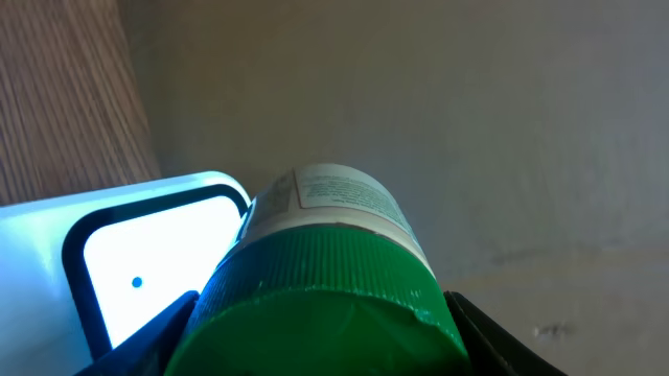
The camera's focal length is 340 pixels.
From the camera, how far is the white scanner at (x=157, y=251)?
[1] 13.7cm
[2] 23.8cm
1
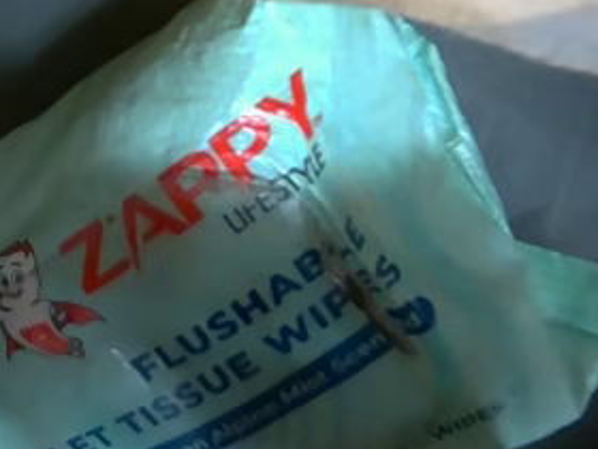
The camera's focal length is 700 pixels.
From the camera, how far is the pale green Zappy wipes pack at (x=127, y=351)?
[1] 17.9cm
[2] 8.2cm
2
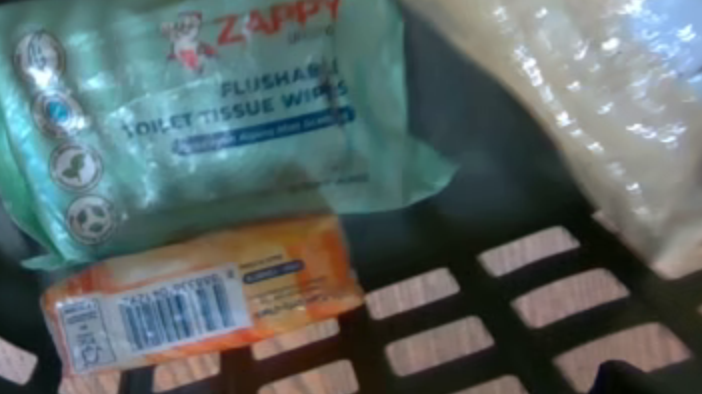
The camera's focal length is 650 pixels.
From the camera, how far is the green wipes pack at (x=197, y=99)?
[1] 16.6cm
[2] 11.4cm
1
